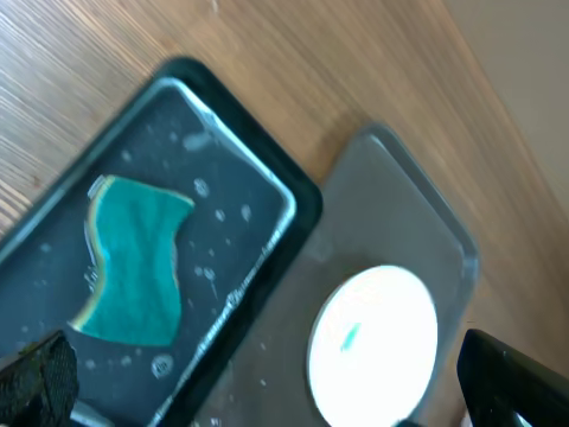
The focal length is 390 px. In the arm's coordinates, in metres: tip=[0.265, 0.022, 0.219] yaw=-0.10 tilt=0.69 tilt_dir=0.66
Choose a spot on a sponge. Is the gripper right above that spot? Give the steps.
Sponge: at (130, 313)
Where the gripper would land: (112, 256)
Gap right in the picture ≈ 0.015 m
Gap up in the picture ≈ -0.045 m
Picture right, in the arm's axes = (cos(yaw), sin(yaw)) = (cos(-0.10), sin(-0.10)) = (0.995, -0.100)
Picture up, in the arm's axes = (-sin(yaw), cos(yaw)) = (0.100, 0.995)
Move = gap right · picture right + gap up · picture up = 0.015 · (0.995, -0.100) + (-0.045) · (0.100, 0.995) = (0.010, -0.046) m
Target = tip + move = (0.265, 0.022) + (0.010, -0.046) = (0.275, -0.024) m
Distance to move = √(0.010² + (-0.046)²) = 0.047 m
Lined up (within 0.02 m)? 0.047 ≥ 0.02, so no
